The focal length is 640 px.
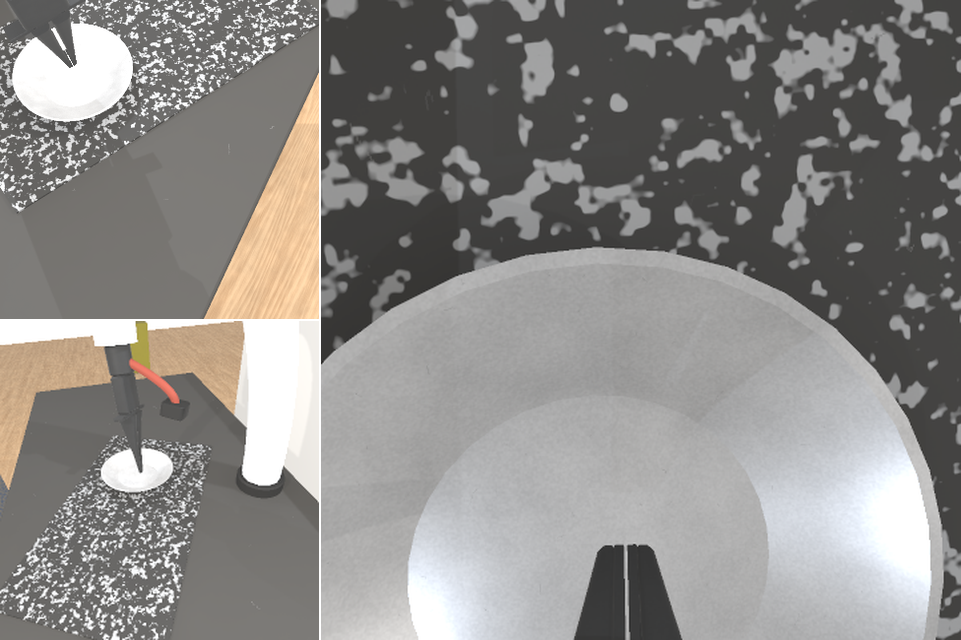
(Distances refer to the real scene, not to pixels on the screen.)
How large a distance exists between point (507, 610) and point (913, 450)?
0.313 feet

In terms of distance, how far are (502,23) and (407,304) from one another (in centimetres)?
6.2

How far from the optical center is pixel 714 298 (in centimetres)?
12.6

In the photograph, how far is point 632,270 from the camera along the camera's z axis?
0.120 metres

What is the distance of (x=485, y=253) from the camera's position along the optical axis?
0.136 m

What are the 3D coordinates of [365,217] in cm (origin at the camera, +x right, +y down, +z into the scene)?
(-5.7, -2.1, 13.0)

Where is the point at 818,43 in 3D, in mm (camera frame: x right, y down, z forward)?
(40, -62, 144)

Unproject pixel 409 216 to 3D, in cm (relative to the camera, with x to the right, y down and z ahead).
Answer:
(-4.8, -2.2, 13.2)

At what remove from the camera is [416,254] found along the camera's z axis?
133 millimetres

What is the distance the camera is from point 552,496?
0.141 meters

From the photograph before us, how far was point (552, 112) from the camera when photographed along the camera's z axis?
0.135 metres

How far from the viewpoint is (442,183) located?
0.434ft

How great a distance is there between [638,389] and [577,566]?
0.043 metres

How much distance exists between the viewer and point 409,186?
0.431ft

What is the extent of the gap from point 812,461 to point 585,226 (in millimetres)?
73

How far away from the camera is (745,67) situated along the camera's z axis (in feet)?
0.464

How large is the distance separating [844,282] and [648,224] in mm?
49
